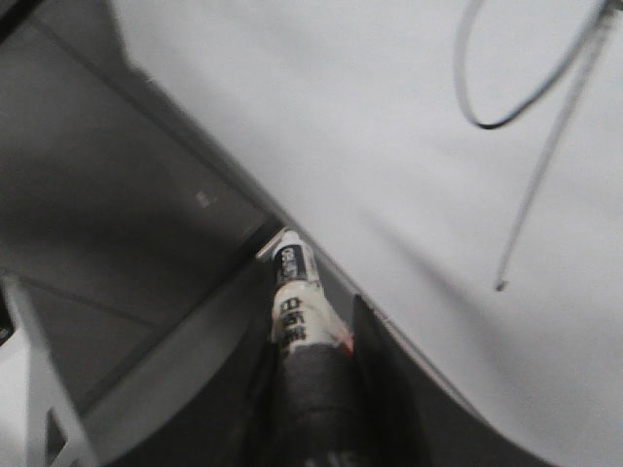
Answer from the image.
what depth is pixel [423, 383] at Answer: About 7.9 centimetres.
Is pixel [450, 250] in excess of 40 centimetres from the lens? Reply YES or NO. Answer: NO
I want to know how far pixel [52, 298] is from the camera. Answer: It's about 101.4 centimetres away.
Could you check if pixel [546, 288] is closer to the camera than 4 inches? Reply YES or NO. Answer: NO
